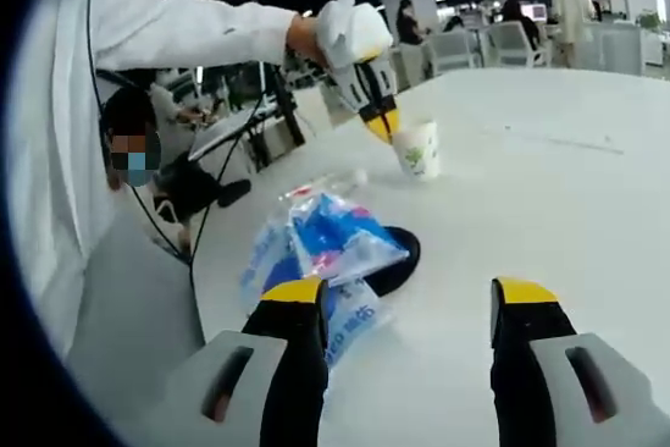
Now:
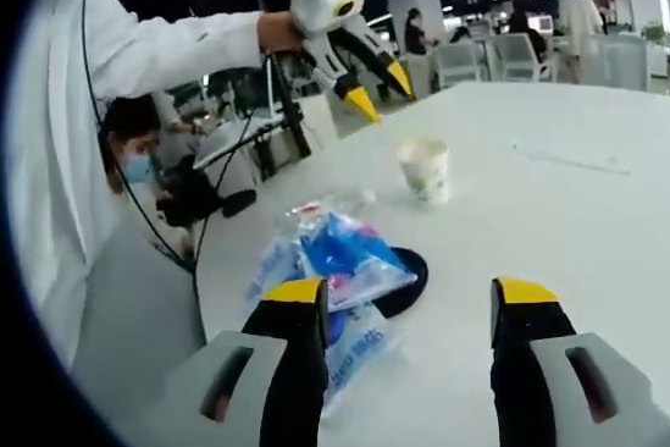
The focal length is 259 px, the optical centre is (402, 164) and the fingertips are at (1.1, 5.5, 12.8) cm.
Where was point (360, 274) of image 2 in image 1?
[350, 248]
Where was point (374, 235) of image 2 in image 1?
[366, 215]
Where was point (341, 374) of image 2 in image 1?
[333, 353]
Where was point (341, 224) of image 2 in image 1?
[333, 204]
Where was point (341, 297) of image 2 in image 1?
[331, 273]
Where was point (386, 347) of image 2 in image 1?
[377, 323]
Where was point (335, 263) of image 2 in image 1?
[326, 241]
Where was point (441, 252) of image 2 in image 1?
[434, 231]
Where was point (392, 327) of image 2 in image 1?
[384, 305]
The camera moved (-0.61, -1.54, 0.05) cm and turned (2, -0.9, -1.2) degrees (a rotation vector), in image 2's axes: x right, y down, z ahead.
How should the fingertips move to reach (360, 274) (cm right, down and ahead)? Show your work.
Match in image 1: (350, 248)
Lens distortion: too large to triangulate
Depth: about 20.5 cm
Right of the camera: about -3.6 cm
Down from the camera: about 9.4 cm
Offset = (right, down, depth) - fingertips = (-3.6, 9.4, 20.5) - (1.1, 5.5, 12.8) = (-4.7, 3.9, 7.7) cm
Between the fingers? no
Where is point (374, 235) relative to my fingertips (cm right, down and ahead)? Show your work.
Match in image 1: (366, 215)
Lens distortion: too large to triangulate
Depth: about 31.7 cm
Right of the camera: about -3.6 cm
Down from the camera: about 8.9 cm
Offset = (right, down, depth) - fingertips = (-3.6, 8.9, 31.7) - (1.1, 5.5, 12.8) = (-4.7, 3.4, 18.9) cm
Between the fingers? no
